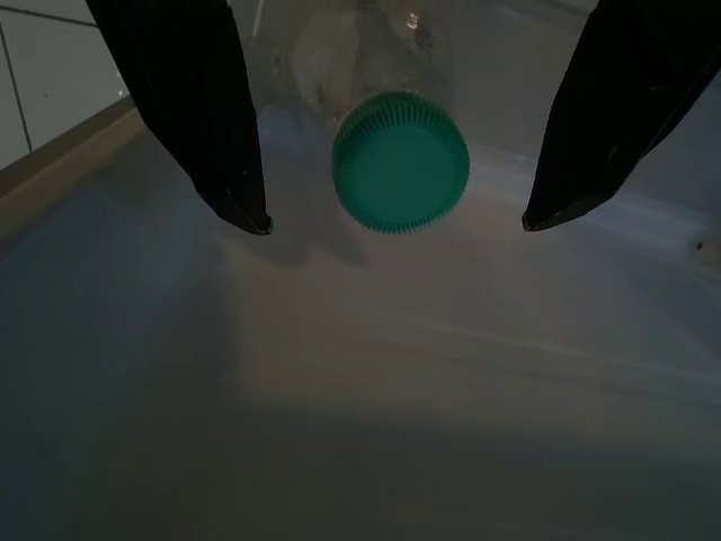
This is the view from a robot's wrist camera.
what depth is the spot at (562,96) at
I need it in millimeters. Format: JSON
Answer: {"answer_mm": 90}
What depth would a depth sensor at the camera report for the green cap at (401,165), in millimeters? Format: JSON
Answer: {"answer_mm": 90}
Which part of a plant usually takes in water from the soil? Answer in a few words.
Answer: The roots
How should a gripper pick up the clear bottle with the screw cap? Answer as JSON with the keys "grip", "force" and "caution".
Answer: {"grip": "close the fingers evenly on opposite sides of the bottle or its cap", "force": "gentle but firm", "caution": "avoid squeezing the body so hard that it dents or slips"}
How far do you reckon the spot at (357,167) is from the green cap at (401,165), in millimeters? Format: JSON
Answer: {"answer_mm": 9}
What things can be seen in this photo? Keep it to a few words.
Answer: A capped clear bottle, two gripper fingers, a pale surface, white tiles
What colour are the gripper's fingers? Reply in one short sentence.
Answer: The gripper's fingers are black.
